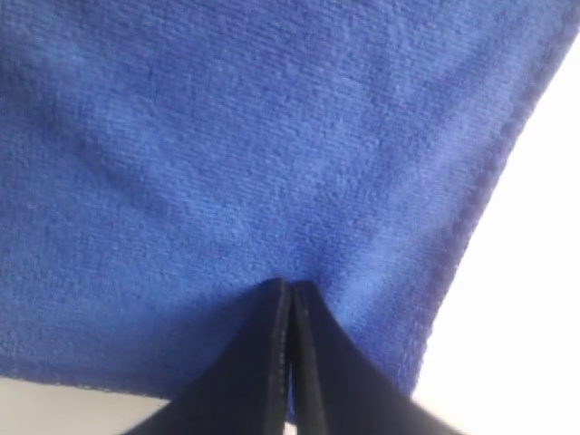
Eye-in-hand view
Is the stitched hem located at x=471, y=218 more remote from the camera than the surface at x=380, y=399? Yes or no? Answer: yes
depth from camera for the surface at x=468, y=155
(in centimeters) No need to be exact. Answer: 12 centimeters
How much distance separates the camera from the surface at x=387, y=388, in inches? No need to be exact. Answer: 3 inches
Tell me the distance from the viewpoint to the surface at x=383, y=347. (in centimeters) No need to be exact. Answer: 13 centimeters
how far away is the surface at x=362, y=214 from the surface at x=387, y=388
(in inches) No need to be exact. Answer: 2 inches
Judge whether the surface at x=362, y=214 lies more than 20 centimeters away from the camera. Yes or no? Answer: no
